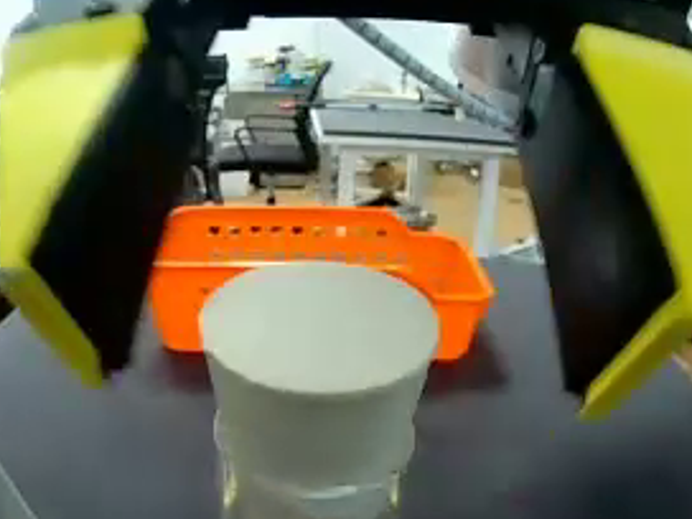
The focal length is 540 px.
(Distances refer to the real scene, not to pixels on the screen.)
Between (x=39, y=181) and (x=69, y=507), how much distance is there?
29.1 centimetres

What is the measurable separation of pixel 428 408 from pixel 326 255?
0.21 metres

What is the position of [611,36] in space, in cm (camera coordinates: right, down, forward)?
(4.6, -4.0, 8.1)

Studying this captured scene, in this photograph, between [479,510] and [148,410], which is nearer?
[479,510]

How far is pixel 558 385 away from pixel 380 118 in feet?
5.65

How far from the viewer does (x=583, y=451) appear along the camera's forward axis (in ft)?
1.15

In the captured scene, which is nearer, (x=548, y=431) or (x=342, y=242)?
(x=548, y=431)

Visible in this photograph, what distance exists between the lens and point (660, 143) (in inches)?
3.00

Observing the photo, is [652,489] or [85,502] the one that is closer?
[85,502]

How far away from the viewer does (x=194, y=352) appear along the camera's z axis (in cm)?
44.1

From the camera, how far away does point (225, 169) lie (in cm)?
245.1

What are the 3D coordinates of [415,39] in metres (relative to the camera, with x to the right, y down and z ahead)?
(0.698, -2.131, 4.881)

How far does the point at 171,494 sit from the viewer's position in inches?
11.61

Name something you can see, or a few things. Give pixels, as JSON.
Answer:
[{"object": "stopper", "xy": [314, 367]}]

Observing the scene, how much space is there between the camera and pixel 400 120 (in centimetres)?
202.6

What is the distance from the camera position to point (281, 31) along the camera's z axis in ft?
15.43

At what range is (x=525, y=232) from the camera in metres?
3.34

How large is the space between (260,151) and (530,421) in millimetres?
2323
